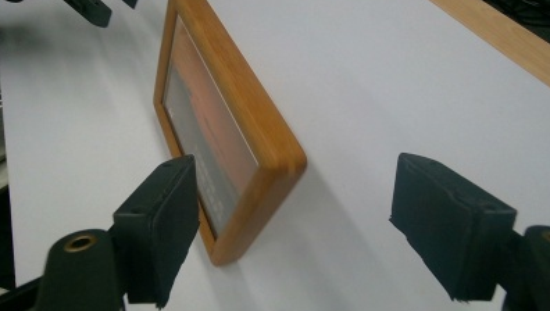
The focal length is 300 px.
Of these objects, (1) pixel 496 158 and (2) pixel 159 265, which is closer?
(2) pixel 159 265

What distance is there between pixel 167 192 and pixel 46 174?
0.808 ft

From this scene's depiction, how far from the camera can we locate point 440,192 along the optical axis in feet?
0.25

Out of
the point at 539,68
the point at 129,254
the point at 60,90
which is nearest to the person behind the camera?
the point at 129,254

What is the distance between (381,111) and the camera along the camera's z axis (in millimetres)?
297

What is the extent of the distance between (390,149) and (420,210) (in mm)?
202

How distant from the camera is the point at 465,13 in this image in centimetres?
38.8

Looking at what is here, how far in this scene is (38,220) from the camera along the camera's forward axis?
23.5cm

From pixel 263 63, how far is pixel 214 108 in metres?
0.17

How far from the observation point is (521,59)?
343mm

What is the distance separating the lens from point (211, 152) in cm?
19.4

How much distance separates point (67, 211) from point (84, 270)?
0.23 metres

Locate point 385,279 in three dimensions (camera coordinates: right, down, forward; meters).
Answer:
(0.080, 0.090, 0.220)

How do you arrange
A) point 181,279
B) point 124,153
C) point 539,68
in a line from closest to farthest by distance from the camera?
point 181,279, point 124,153, point 539,68

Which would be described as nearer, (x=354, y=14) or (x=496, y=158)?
(x=496, y=158)

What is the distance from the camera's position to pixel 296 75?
1.045 feet

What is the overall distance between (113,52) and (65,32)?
70 millimetres

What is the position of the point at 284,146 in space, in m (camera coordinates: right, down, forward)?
(0.004, -0.004, 0.138)

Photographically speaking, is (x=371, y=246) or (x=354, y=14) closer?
(x=371, y=246)

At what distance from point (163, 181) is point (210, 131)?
0.11 m

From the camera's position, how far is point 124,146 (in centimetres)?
27.0

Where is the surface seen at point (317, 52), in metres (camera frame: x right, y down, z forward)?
(0.047, -0.116, 0.336)

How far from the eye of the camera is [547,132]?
0.951ft
